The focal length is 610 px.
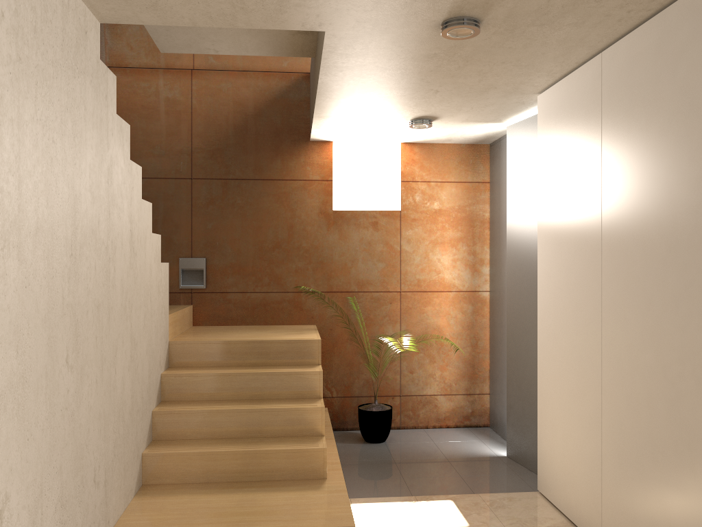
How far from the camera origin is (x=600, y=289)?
304cm

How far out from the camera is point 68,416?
231 cm

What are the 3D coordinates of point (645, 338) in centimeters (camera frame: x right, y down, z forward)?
(128, 33, 265)

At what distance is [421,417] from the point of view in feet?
17.6

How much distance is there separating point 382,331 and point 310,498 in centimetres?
225

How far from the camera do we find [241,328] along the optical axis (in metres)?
5.02

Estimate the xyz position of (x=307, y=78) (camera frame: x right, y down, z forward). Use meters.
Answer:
(-0.38, -1.60, 5.28)

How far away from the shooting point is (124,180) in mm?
3086

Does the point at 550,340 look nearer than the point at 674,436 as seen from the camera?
No

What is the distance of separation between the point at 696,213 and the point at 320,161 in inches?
135

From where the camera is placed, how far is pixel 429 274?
5380mm

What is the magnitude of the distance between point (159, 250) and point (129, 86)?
6.52 feet

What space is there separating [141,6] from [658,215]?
7.63 ft

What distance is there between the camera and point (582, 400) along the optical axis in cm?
323

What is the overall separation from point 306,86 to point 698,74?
11.6 ft

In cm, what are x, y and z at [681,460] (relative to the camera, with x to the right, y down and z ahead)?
(131, 78, 240)

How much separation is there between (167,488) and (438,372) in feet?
8.86

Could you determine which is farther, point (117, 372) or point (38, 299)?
point (117, 372)

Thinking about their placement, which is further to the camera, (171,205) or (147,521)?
(171,205)

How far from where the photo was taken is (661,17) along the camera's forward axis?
2535 mm

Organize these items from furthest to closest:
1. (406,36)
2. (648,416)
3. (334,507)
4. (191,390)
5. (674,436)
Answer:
(191,390) → (334,507) → (406,36) → (648,416) → (674,436)

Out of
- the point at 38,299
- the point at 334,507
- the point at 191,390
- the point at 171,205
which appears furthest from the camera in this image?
the point at 171,205

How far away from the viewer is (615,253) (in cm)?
289
